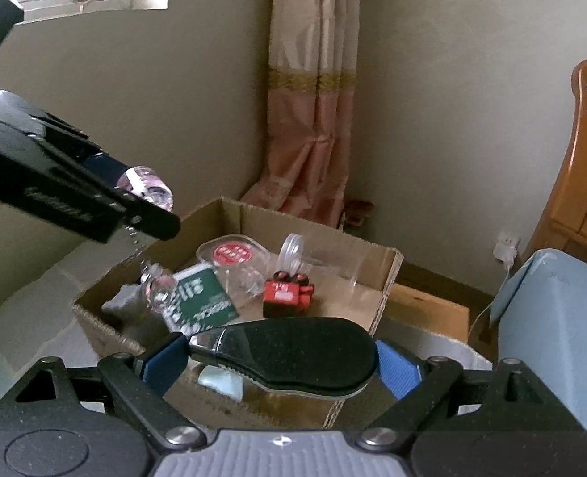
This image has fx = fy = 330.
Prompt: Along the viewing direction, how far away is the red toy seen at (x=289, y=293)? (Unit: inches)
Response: 13.5in

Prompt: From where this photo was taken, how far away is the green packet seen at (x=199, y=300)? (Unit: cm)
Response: 28.1cm

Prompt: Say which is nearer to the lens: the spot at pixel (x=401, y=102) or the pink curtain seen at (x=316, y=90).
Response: the pink curtain seen at (x=316, y=90)

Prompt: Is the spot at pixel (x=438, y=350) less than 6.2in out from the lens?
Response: no

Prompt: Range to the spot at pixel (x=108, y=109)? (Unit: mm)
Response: 478mm

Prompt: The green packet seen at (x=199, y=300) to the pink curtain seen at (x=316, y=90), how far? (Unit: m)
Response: 0.691m

